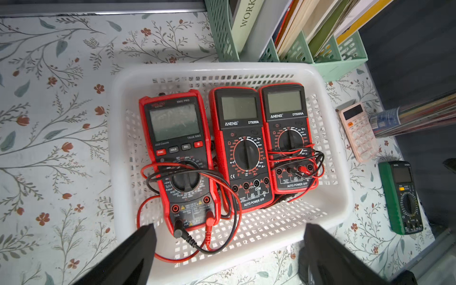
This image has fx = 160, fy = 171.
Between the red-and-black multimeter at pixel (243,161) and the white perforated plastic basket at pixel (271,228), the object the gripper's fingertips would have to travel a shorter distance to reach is the red-and-black multimeter.
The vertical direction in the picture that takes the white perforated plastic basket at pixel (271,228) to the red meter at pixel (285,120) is up.
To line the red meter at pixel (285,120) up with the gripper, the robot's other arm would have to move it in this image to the left.
